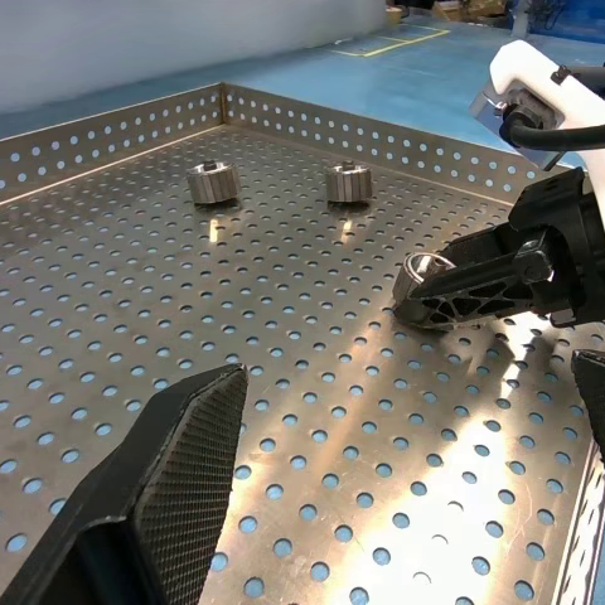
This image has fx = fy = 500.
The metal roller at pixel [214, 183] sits 13.2 inches from the camera.
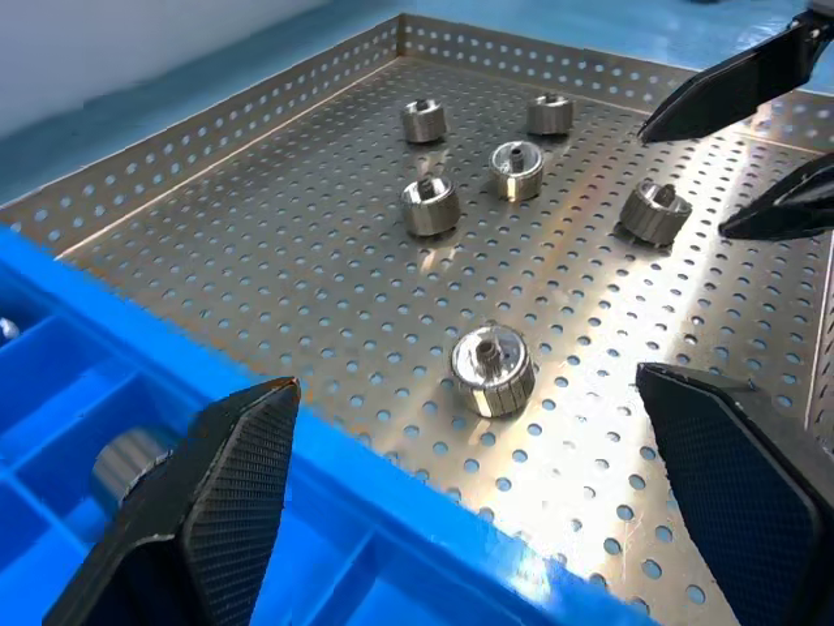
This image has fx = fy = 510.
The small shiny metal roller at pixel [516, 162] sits 13.8 inches from the camera.
